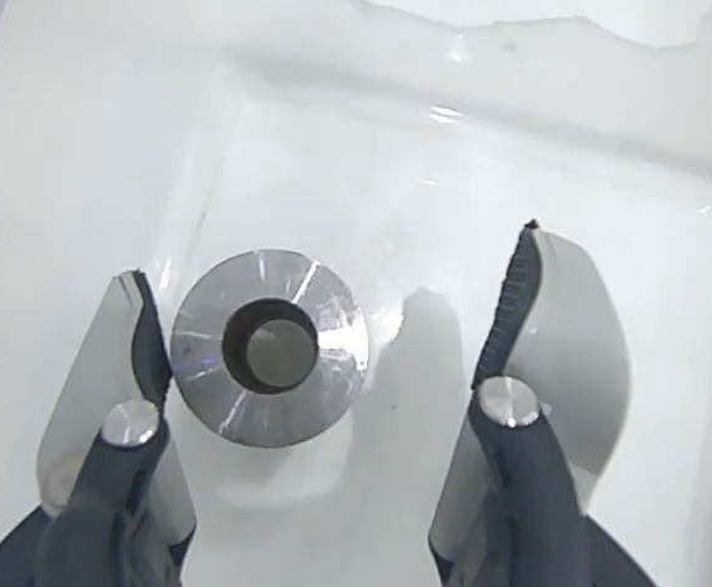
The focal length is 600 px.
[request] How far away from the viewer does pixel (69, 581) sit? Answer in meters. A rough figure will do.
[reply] ~0.07 meters
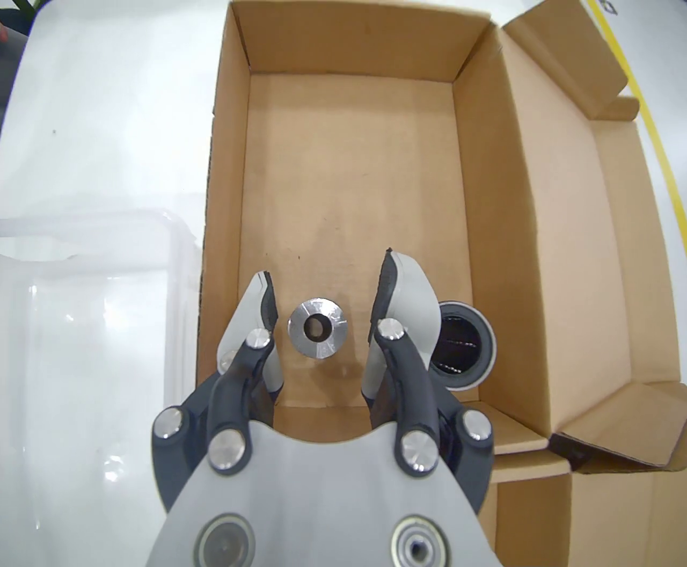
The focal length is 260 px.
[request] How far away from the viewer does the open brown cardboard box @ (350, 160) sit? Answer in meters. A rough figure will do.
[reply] ~0.23 meters
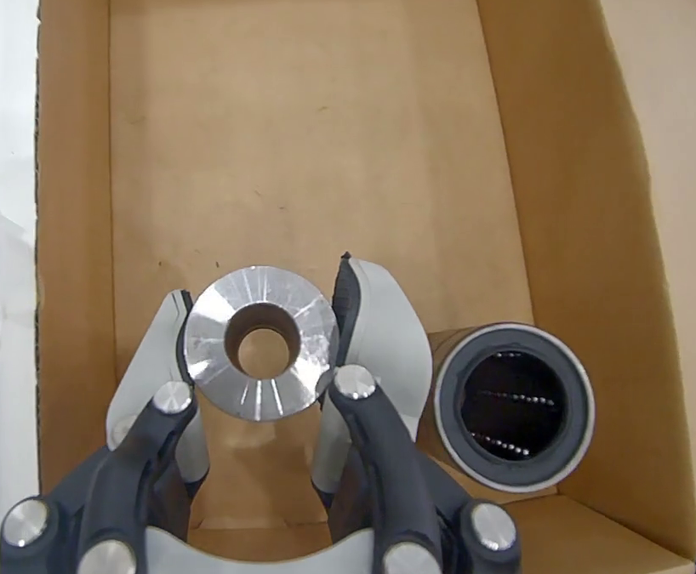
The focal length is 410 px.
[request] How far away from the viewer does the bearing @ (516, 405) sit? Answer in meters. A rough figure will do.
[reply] ~0.14 meters
